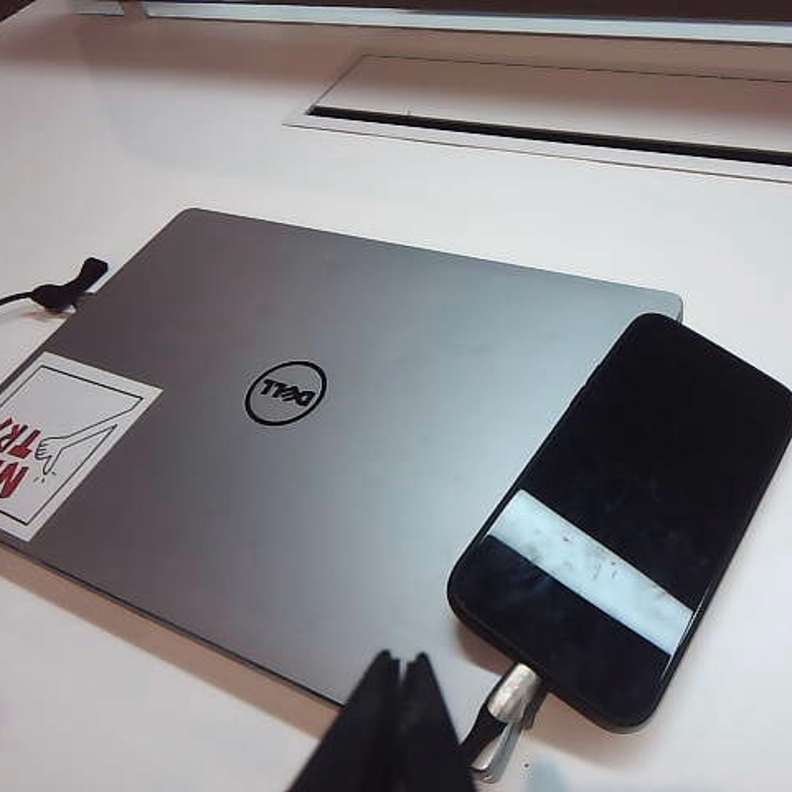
From the camera's viewpoint, the farther of the black phone at (632, 495) and the silver laptop at (352, 429) is the silver laptop.
The black phone at (632, 495) is roughly 80 mm across.
